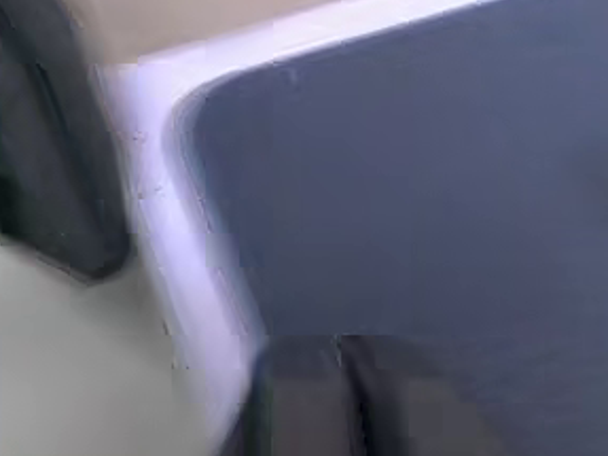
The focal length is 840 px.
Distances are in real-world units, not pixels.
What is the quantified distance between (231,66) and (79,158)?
28mm

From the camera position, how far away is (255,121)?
4.60 inches

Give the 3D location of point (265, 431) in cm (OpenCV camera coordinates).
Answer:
(-0.3, 1.7, 7.0)

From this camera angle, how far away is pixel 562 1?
130 mm

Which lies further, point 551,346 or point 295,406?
point 551,346

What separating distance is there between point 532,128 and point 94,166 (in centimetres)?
5.9

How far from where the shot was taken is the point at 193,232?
110 millimetres

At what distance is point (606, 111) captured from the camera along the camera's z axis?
11.9 cm

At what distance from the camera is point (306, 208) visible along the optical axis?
0.109 m

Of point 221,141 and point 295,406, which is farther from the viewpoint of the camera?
point 221,141

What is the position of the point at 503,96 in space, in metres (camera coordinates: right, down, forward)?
(0.028, -0.018, 0.120)

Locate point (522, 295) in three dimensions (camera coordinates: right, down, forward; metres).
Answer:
(0.026, 0.008, 0.103)

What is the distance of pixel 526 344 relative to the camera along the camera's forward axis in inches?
3.92

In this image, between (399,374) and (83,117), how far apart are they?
0.186 feet

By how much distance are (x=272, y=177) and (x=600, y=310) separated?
4.5 centimetres

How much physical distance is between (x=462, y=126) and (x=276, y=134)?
0.083 ft

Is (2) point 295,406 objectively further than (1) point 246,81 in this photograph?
No

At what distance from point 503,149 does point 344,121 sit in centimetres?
2.2

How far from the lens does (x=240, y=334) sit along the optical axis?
10.2 cm

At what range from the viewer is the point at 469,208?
10.9 cm

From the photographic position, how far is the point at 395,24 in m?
0.128
